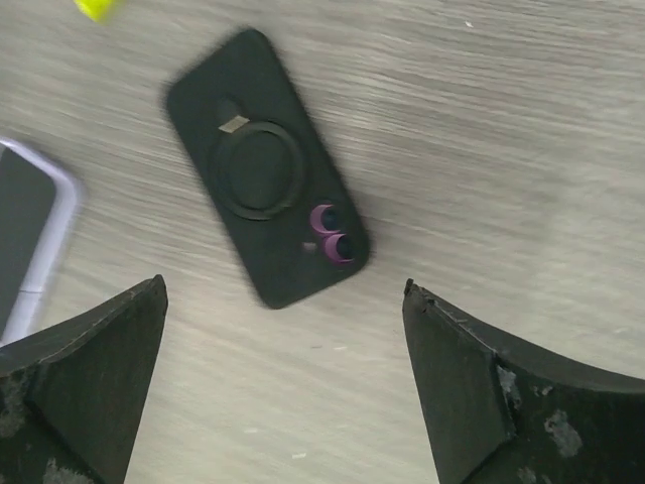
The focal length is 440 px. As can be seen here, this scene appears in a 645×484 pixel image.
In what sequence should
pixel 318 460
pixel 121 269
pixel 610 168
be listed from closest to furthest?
pixel 610 168 < pixel 318 460 < pixel 121 269

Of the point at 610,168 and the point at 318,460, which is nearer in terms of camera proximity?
the point at 610,168

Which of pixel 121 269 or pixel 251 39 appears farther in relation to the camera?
pixel 121 269

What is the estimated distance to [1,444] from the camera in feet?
0.204

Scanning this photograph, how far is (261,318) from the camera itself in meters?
0.270

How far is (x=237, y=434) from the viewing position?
284 millimetres

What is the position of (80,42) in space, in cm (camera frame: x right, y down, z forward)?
(-16.2, -13.3, 27.9)

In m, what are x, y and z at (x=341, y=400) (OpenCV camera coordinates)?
(0.011, 0.096, 0.263)

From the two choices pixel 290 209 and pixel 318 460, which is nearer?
pixel 290 209

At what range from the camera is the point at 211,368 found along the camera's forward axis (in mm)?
283

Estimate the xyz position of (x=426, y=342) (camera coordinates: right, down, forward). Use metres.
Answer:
(0.029, 0.028, 0.124)

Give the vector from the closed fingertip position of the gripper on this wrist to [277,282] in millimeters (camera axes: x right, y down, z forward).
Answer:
(-12, 6, 102)

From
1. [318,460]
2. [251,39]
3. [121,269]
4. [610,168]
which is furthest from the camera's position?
[121,269]

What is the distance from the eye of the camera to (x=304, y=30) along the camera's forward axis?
9.56 inches

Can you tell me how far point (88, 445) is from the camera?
0.295 feet

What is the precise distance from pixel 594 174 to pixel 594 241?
0.032m

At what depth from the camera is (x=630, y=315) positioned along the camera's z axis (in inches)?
8.73

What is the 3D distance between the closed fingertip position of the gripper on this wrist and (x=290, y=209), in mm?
101

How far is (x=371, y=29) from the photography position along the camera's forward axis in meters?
0.235

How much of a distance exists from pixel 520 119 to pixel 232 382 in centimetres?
22.6

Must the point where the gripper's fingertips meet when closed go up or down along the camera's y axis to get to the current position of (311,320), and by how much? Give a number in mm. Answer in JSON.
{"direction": "down", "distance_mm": 30}

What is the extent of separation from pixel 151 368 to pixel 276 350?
0.141m

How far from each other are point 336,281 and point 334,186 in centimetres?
5.2

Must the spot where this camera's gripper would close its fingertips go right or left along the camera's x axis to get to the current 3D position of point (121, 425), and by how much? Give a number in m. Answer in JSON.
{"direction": "left", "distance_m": 0.038}

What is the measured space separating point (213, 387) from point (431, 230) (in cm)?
17.3

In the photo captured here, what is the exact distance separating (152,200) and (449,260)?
0.188m

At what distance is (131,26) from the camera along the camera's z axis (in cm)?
26.8
